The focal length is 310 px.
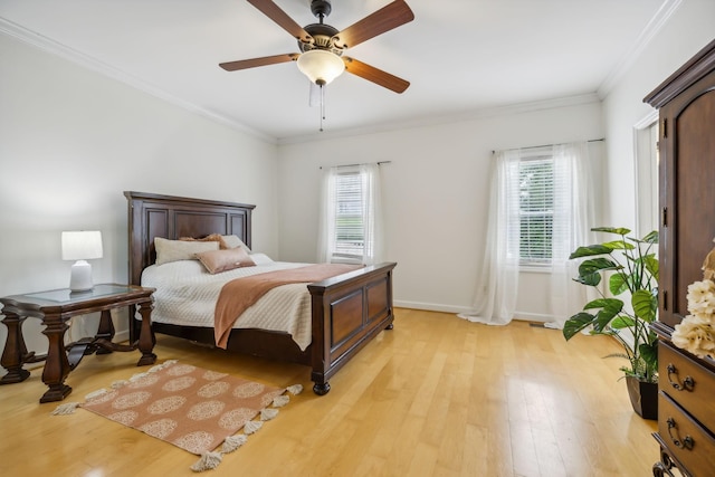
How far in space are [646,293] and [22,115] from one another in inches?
182

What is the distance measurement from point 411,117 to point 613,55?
2.16 meters

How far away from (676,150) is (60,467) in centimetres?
297

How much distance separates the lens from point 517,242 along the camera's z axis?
3756mm

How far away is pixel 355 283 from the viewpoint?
2.59 meters

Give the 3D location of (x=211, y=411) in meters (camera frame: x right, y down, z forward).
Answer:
(-0.90, 1.07, 1.89)

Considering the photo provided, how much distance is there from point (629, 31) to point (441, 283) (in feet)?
9.99

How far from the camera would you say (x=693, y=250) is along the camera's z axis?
1.04 meters

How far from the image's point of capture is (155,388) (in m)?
2.16

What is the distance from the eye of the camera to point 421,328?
3508 mm

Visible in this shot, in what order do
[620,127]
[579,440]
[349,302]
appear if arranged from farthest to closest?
[620,127]
[349,302]
[579,440]

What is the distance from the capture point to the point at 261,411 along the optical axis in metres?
1.87

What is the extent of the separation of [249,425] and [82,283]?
1873mm

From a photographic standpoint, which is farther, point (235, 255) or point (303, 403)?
point (235, 255)

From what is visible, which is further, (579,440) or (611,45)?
(611,45)

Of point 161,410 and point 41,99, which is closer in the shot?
point 161,410

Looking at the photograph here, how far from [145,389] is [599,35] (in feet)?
14.3

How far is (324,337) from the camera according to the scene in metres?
2.12

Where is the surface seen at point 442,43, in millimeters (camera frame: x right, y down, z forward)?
(712, -1629, 2541)

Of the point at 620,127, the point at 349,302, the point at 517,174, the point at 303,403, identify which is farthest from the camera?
the point at 517,174

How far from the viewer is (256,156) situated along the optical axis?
192 inches

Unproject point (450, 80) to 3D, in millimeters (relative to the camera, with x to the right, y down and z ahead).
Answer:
(985, -1663, 3221)

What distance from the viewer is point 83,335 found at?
286cm
